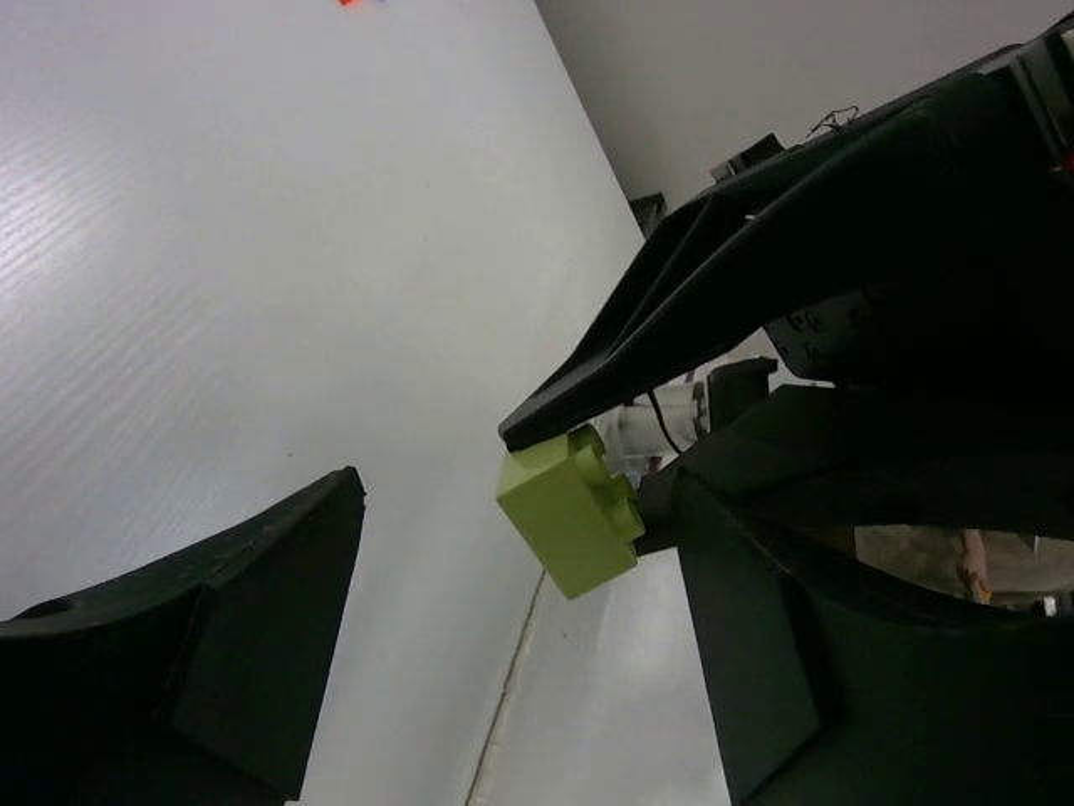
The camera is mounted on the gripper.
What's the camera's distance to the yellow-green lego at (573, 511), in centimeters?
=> Around 14.7 centimeters.
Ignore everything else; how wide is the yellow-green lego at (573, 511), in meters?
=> Around 0.027 meters.
